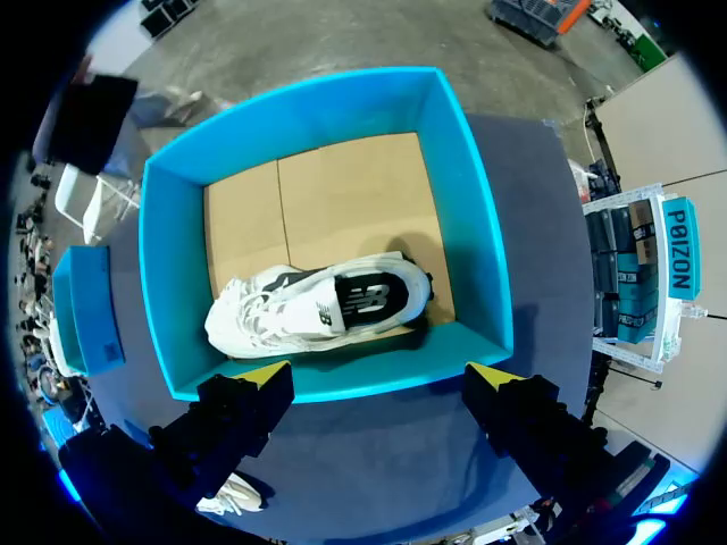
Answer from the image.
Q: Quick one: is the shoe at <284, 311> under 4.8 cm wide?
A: Nope.
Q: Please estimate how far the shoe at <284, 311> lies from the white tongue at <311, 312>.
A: Approx. 3.2 cm.
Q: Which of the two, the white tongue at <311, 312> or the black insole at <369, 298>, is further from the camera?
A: The black insole.
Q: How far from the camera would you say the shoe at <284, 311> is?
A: Approx. 22.9 cm.
